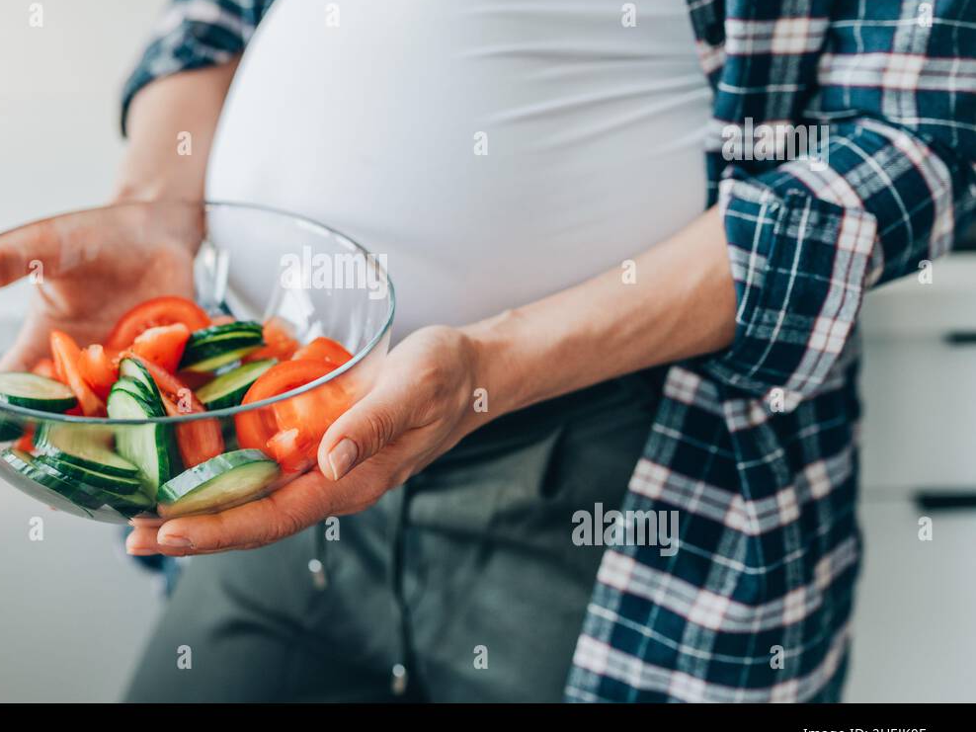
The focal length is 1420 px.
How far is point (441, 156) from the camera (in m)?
0.72
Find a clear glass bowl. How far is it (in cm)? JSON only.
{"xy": [121, 248], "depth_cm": 74.4}
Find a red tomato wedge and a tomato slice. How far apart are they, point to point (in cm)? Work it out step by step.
Red tomato wedge: pixel (185, 403), depth ≈ 61.3 cm
Tomato slice: pixel (294, 409), depth ≈ 58.2 cm
Gap in the image plane ≈ 4.8 cm
Depth gap = 61.3 - 58.2 = 3.1 cm
Total distance = sqrt(gap in the image plane^2 + depth gap^2) = sqrt(4.8^2 + 3.1^2) = 5.7 cm
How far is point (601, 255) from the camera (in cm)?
73.1
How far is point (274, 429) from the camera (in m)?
0.58
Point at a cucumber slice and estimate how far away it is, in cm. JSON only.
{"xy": [218, 483], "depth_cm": 56.9}
